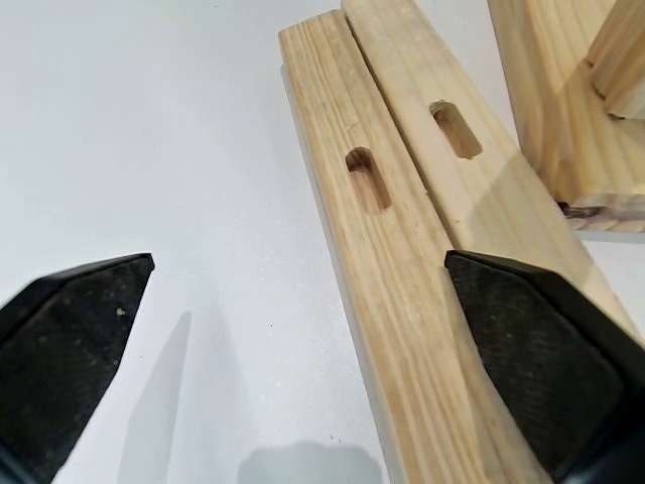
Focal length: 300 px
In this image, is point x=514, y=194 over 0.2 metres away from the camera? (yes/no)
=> no
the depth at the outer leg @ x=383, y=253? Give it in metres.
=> About 0.106 metres.
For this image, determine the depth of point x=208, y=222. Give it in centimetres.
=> It's about 14.8 centimetres away.
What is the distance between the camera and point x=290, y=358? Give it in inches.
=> It's 4.7 inches away.
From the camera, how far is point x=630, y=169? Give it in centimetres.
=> 10.3 centimetres, roughly.
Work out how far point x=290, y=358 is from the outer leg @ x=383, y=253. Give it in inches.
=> Around 2.2 inches.
